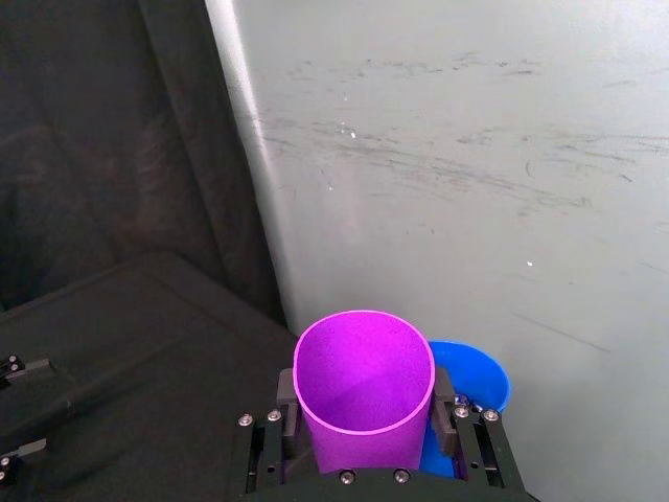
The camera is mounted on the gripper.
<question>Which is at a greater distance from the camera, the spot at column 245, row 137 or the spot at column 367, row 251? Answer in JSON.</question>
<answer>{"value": "spot at column 245, row 137"}</answer>
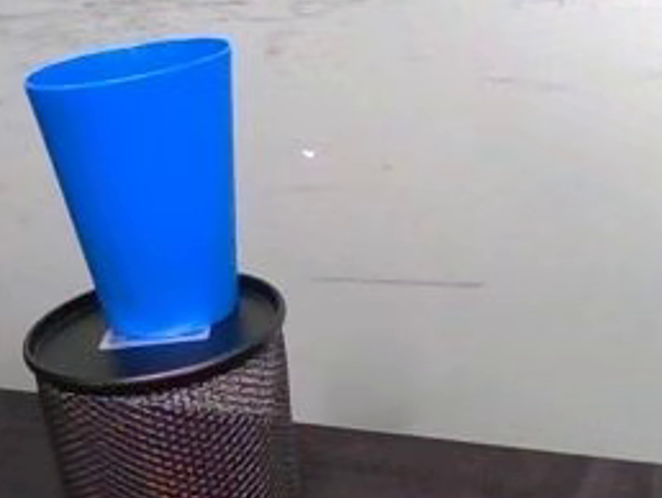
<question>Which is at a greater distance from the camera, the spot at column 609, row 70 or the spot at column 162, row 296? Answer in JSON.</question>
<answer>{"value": "spot at column 609, row 70"}</answer>
